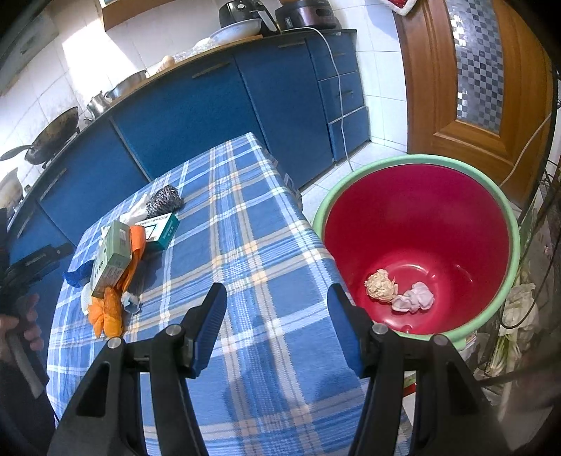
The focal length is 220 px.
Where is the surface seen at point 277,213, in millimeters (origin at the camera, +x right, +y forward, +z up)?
(0, 226, 19)

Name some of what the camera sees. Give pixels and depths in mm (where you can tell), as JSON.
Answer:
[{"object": "green box", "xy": [112, 256], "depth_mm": 172}, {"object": "wooden door", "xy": [473, 81]}, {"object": "red bin", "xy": [421, 225], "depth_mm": 315}, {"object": "white tissue", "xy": [416, 298], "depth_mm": 319}, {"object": "crumpled beige ball", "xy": [380, 286], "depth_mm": 372}]

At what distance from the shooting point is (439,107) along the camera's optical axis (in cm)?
70.1

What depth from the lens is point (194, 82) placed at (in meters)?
0.55

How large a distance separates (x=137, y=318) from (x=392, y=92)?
1.40m

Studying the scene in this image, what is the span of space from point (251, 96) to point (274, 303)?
2.595 ft

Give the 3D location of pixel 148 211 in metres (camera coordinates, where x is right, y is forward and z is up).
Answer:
(-0.201, 0.288, 0.031)

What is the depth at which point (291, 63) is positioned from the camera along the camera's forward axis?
708mm

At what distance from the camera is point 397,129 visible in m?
1.07

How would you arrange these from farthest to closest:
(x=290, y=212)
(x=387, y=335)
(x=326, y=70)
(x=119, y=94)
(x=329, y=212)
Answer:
(x=326, y=70)
(x=119, y=94)
(x=329, y=212)
(x=290, y=212)
(x=387, y=335)

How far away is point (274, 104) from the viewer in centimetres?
77.2

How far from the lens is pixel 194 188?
0.34 m

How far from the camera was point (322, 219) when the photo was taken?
0.790ft

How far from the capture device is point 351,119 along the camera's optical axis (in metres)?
1.08

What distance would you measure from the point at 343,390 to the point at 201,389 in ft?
0.34

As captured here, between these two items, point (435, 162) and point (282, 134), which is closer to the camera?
point (435, 162)

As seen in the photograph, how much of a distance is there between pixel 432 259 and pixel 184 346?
17.62 inches

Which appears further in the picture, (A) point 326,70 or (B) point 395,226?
(A) point 326,70
